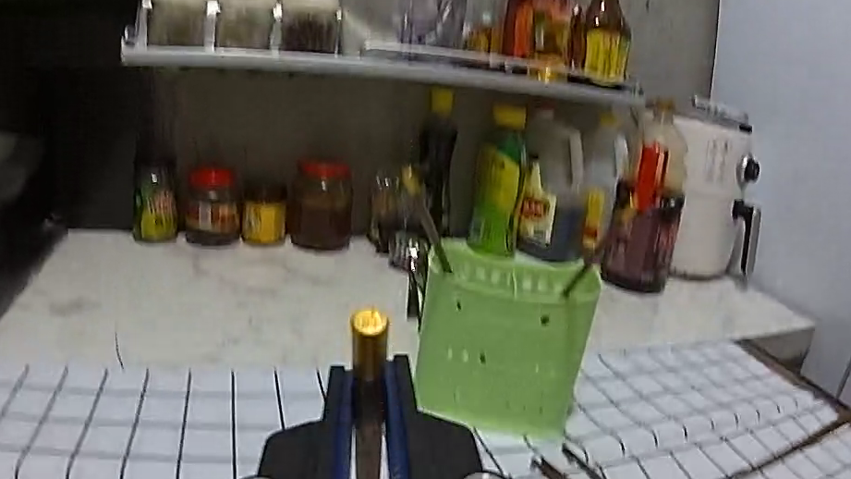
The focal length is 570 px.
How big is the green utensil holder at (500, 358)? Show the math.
True span ≈ 15.5 cm
Opposite edges: (487, 430), (518, 258)
Apparent span = √((518 − 487)² + (430 − 258)²) = 175 px
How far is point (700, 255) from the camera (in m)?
0.873
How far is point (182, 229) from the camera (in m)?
0.875
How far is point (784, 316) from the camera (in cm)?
75.5
